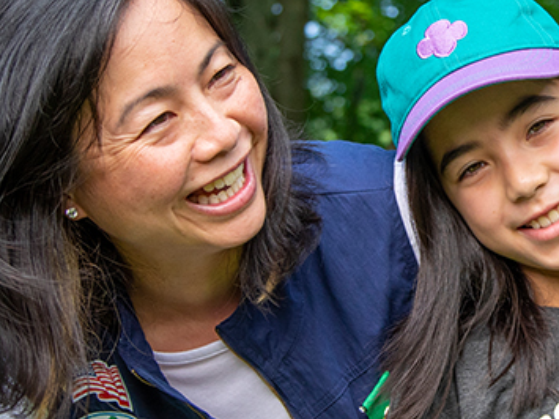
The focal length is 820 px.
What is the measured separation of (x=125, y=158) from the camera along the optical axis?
1.54m

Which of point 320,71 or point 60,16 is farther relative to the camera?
point 320,71

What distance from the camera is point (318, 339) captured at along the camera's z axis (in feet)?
6.08

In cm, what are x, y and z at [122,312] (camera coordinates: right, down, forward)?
(-35, 23, 185)

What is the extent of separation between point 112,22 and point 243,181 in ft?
1.32

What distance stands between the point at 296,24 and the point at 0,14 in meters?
2.45

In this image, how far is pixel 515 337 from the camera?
165 centimetres

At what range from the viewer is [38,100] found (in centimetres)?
151

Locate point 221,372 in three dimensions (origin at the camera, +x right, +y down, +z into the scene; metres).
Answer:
(-0.13, 0.37, 1.88)

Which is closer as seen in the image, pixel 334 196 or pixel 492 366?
pixel 492 366

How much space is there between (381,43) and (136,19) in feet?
10.1

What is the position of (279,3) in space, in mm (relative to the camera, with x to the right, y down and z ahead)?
(0, -1022, 4049)

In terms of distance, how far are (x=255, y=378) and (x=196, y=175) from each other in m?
0.56

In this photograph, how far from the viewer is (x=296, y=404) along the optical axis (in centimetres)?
185

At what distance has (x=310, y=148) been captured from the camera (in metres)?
2.11

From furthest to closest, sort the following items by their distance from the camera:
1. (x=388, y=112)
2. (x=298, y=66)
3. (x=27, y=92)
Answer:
(x=298, y=66)
(x=388, y=112)
(x=27, y=92)

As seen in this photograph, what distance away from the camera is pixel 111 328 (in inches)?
73.2

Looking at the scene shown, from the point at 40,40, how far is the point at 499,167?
2.96ft

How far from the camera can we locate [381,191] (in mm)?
1904

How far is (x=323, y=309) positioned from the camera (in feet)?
6.15

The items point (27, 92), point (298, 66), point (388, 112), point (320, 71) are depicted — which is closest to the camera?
point (27, 92)

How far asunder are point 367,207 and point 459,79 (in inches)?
17.4
